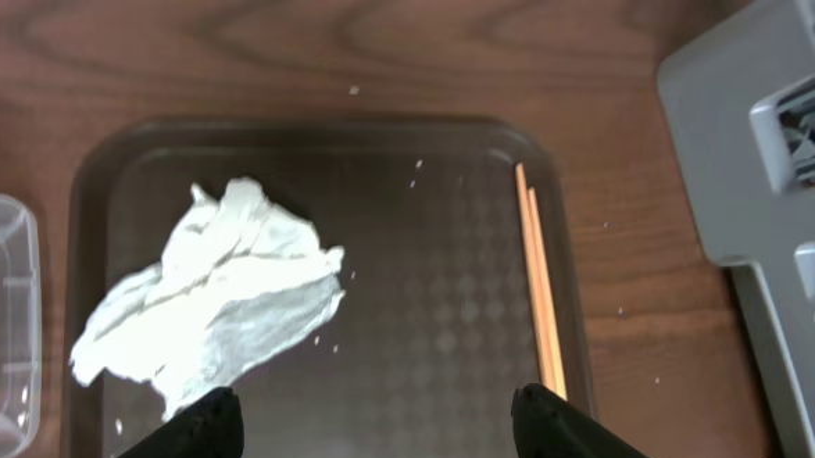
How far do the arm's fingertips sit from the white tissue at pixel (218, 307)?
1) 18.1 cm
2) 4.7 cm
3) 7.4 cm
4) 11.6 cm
1
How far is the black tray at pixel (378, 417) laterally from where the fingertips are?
right by 0.3 cm
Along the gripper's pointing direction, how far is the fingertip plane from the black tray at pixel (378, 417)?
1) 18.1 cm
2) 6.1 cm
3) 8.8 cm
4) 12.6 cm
4
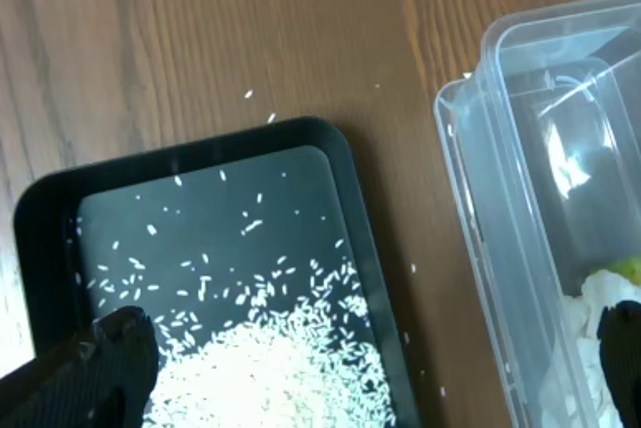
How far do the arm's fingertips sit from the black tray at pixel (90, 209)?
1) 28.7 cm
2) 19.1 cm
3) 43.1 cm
1
